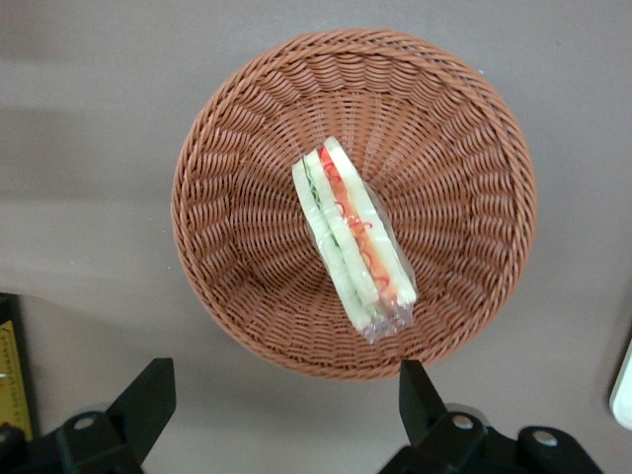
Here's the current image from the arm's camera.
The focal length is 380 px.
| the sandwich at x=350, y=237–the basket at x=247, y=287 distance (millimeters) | 142 |
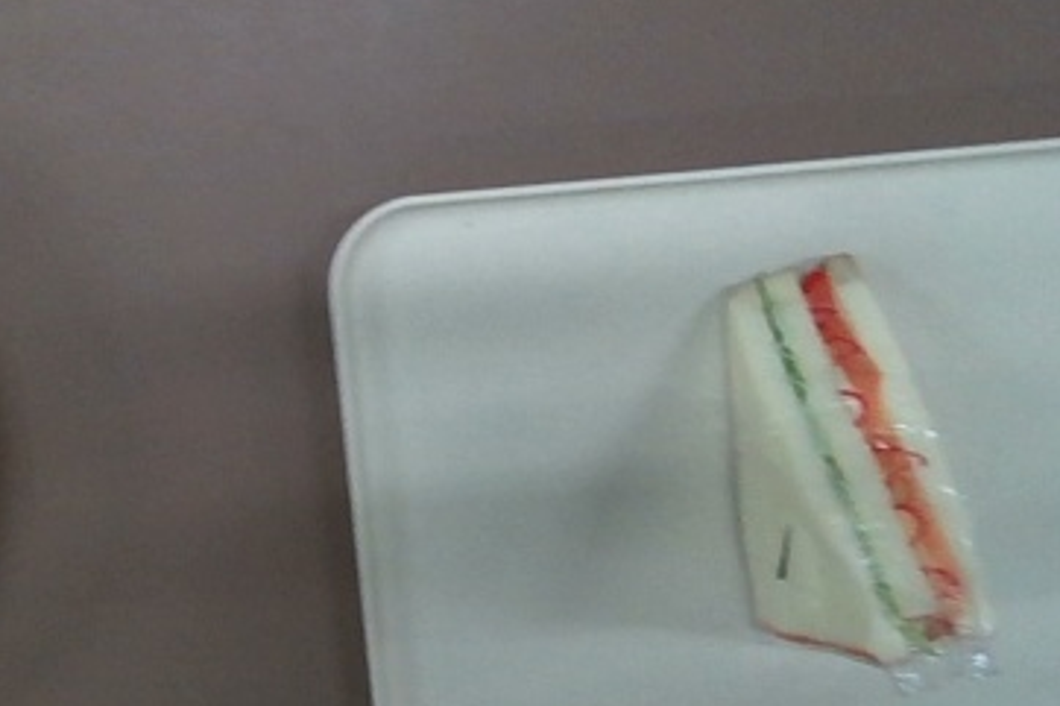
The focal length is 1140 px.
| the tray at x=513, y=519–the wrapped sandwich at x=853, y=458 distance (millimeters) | 132 |
